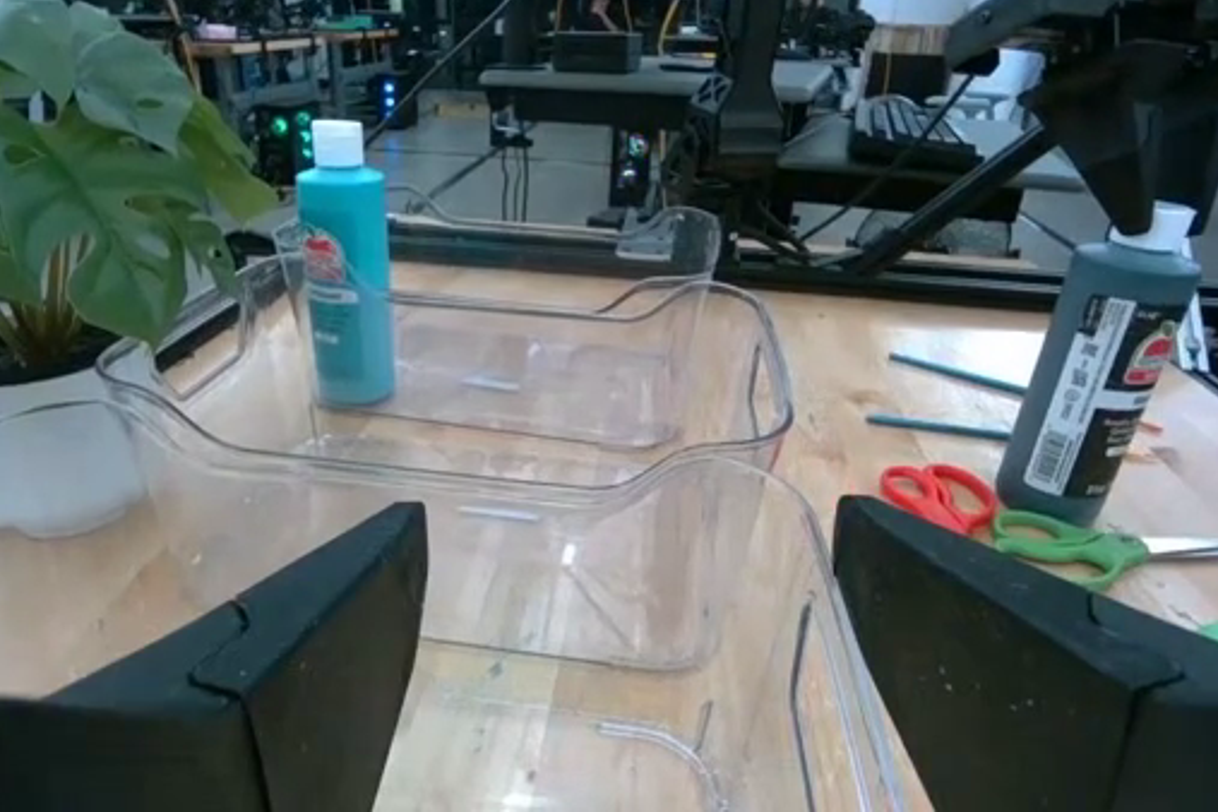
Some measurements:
**Question:** what length is the dark bottle @ (x=1132, y=282)
(Unit: centimetres) Use a full sentence.
**Answer:** Lengthwise, the dark bottle @ (x=1132, y=282) comes in at around 15.3 cm.

**Question:** How wide is the light blue bottle @ (x=342, y=200) where the fingers would close on it in centimetres? Use a full sentence.
**Answer:** From the image, the width of the light blue bottle @ (x=342, y=200) is estimated at 4.8 cm.

**Question:** What is the real-world size of the light blue bottle @ (x=342, y=200) at its longest in centimetres? Use a full sentence.
**Answer:** Along its longest axis, the light blue bottle @ (x=342, y=200) measures 16.5 cm.

**Question:** Figure out whether the plant or the dark bottle @ (x=1132, y=282) is nearer the camera. Use a full sentence.
**Answer:** For the dark bottle @ (x=1132, y=282) versus the plant, closer to the camera is the plant.

**Question:** distance from the dark bottle @ (x=1132, y=282) to the light blue bottle @ (x=342, y=200) in centimetres? Use a full sentence.
**Answer:** The dark bottle @ (x=1132, y=282) and the light blue bottle @ (x=342, y=200) are 38.3 cm apart.

